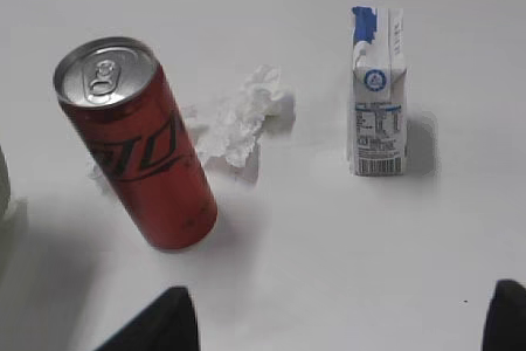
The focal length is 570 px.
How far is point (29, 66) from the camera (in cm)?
51.0
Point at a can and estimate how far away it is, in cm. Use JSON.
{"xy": [115, 95], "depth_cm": 29.4}
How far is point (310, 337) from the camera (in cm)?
35.8
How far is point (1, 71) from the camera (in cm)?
50.6
